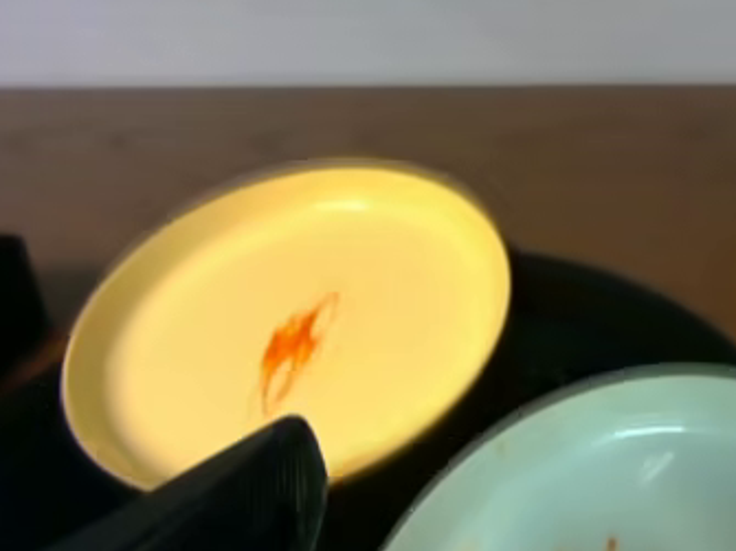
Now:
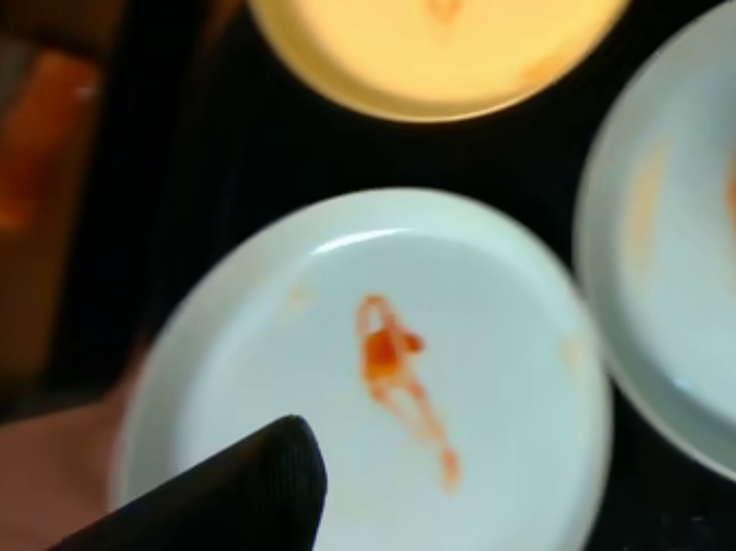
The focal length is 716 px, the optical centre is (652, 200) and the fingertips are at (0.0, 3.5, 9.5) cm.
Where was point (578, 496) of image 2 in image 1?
out of view
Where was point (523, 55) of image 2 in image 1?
[345, 439]
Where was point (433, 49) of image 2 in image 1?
[247, 425]
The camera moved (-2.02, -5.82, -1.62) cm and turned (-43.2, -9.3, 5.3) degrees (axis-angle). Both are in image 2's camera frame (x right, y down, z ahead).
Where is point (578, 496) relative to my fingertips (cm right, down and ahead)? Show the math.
Same point in image 1: out of view, so can't triangulate
Estimated depth ≈ 24.6 cm
Right of the camera = (x − centre x) × depth ÷ focal length = (578 − 652) × 24.6 ÷ 716 = -2.5 cm
Down from the camera = (y − centre y) × depth ÷ focal length = (496 − 200) × 24.6 ÷ 716 = 10.2 cm
Offset = (right, down, depth) − fingertips = (-2.5, 10.2, 24.6) − (0.0, 3.5, 9.5) = (-2.5, 6.7, 15.1) cm
Between the fingers? no
